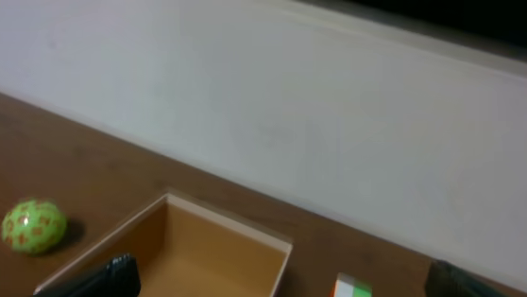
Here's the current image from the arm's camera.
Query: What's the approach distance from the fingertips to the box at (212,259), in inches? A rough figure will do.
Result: About 11 inches
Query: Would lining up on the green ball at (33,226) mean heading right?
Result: No
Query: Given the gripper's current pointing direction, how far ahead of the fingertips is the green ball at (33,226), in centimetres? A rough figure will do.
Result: About 24 centimetres
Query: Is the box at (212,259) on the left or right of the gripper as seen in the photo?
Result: Left
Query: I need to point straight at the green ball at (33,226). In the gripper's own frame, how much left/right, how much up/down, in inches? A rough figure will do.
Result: 12 inches left / 6 inches down
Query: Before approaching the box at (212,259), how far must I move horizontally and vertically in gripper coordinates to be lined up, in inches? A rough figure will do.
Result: 4 inches left / 9 inches down
